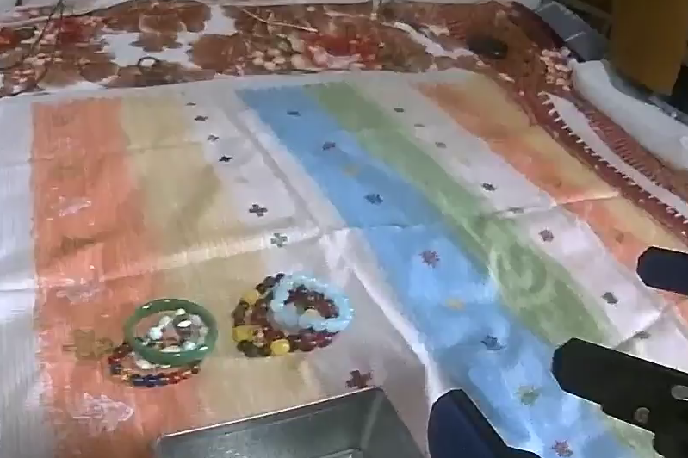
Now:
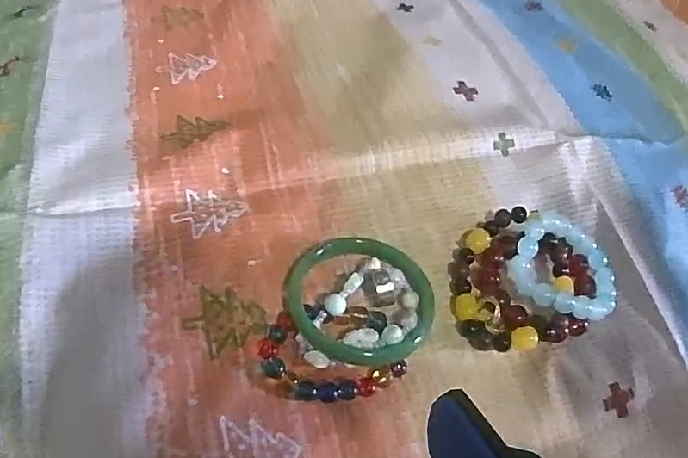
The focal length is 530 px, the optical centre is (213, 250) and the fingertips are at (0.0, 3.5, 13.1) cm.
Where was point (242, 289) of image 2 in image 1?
[99, 330]
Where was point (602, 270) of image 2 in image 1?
[343, 306]
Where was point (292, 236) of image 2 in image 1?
[133, 300]
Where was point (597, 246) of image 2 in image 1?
[342, 293]
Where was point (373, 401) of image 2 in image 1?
[178, 385]
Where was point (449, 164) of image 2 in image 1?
[239, 255]
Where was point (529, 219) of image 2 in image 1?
[285, 280]
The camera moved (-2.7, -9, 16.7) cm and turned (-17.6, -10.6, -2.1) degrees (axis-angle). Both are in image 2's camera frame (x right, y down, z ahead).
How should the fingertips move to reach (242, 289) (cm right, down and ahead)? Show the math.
Match in image 1: (99, 330)
Lens distortion: small
Corrected for the turn = (99, 330) rotated by (17.6, 10.6, 2.1) degrees = (200, 163)
Shift in y = 163 - 289 = -126 px
Pixels from centre = 163 - 250 = -87 px
Depth = (focal length * move down - pixels from centre * move ahead) / shift = (530 * (-9) - (-87) * 16.7) / (-126) = (-4770 - (-1452.9)) / (-126) = -3317.1 / (-126) = 26.3 cm
Right of the camera = (x - centre x) * depth / focal length = (242 - 213) * 26.3 / 530 = 1.4 cm
Down from the camera = (y - centre y) * depth / focal length = (289 - 250) * 26.3 / 530 = 1.9 cm
From the fingertips = (right, down, depth) - fingertips = (1.4, 1.9, 26.3) - (0.0, 3.5, 13.1) = (1.4, -1.6, 13.2) cm
Between the fingers? no
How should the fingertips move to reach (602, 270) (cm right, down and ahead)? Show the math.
Match in image 1: (343, 306)
Lens distortion: too large to triangulate
Estimated depth: about 23.9 cm
Right of the camera: about 21.8 cm
Down from the camera: about 1.1 cm
From the fingertips = (right, down, depth) - fingertips = (21.8, 1.1, 23.9) - (0.0, 3.5, 13.1) = (21.8, -2.4, 10.8) cm
Between the fingers? no
